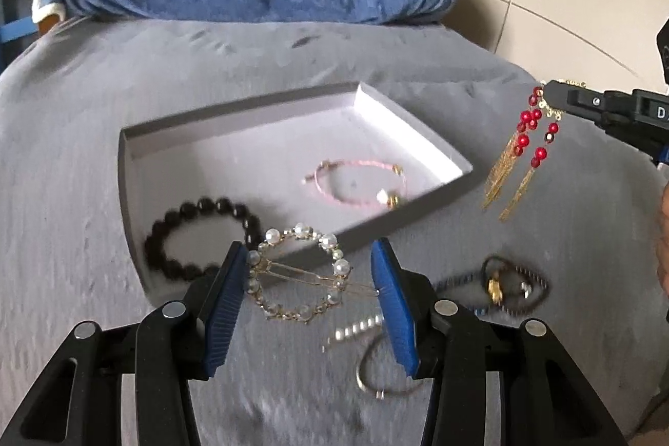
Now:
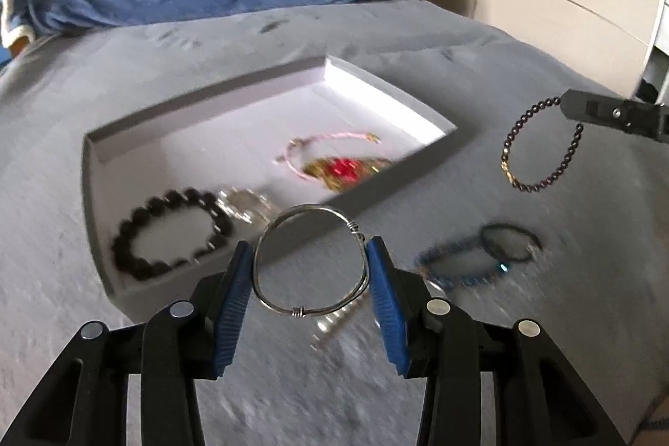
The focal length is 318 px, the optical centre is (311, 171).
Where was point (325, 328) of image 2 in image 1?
[339, 338]
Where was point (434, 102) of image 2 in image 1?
[454, 139]
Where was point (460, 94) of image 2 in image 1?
[479, 133]
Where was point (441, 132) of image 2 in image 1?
[459, 171]
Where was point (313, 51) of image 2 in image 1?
[343, 74]
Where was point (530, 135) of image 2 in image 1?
[539, 180]
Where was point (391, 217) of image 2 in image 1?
[406, 246]
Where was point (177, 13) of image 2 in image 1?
[210, 13]
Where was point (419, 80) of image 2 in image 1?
[441, 114]
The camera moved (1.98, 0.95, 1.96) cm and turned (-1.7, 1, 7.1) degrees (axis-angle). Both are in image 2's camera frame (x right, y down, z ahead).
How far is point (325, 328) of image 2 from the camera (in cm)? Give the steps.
In image 1: (339, 338)
Lens distortion: too large to triangulate
Depth by eye: about 16.2 cm
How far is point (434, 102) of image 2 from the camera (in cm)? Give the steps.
In image 1: (454, 139)
Lens distortion: too large to triangulate
Depth by eye: about 37.3 cm
